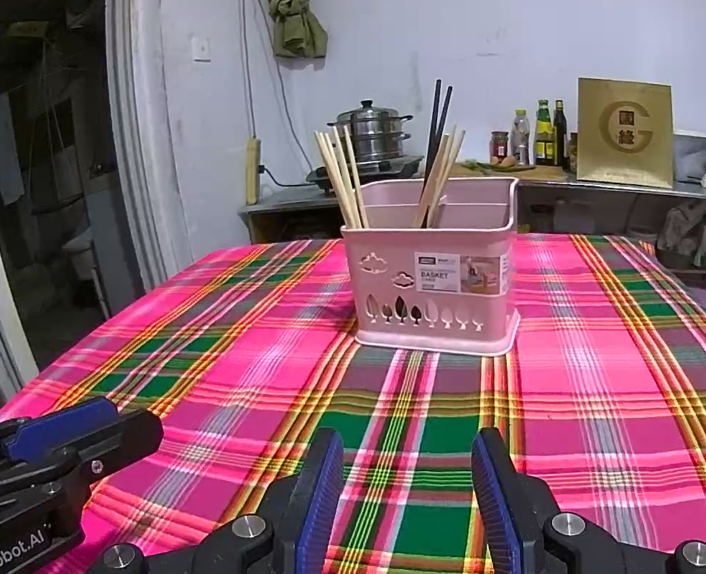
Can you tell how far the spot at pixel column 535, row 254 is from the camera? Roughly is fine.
~600 mm
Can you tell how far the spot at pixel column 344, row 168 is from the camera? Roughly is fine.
~398 mm
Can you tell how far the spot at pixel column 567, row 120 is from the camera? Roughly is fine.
~1442 mm
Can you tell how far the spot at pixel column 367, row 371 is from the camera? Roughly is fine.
~363 mm
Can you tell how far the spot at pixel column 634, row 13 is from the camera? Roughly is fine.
~1180 mm
